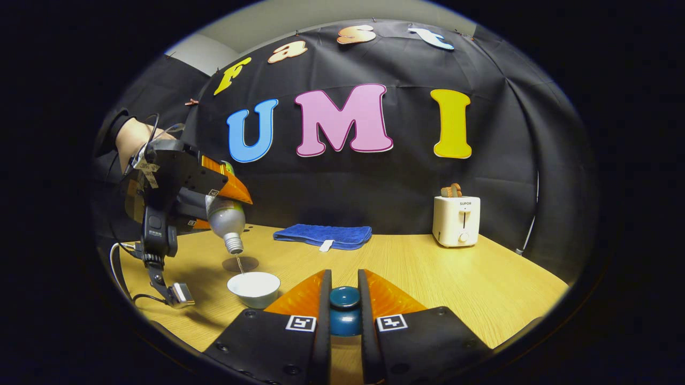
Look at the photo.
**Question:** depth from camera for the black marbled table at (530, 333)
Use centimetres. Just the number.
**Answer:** not found

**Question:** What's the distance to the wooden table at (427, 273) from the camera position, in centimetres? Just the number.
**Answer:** 30.1

